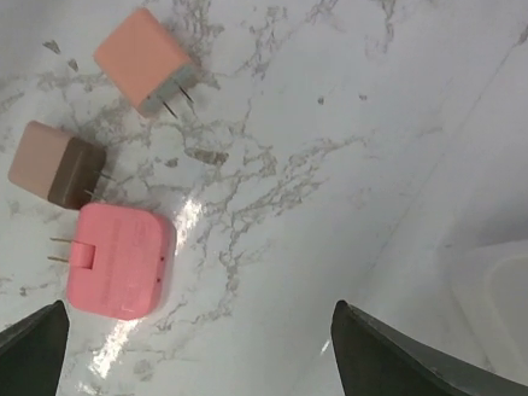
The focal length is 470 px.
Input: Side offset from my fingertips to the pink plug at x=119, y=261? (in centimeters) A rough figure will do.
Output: 5 left
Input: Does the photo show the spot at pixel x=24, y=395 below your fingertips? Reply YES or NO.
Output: YES
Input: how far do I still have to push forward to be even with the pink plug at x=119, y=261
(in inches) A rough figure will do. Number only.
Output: 4
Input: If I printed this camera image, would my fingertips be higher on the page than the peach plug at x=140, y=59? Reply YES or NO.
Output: NO
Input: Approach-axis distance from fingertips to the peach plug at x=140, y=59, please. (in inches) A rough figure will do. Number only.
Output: 7
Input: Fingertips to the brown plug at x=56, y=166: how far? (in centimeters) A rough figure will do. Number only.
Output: 16
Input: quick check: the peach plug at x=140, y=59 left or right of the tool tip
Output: left
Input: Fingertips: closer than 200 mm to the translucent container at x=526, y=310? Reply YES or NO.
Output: YES
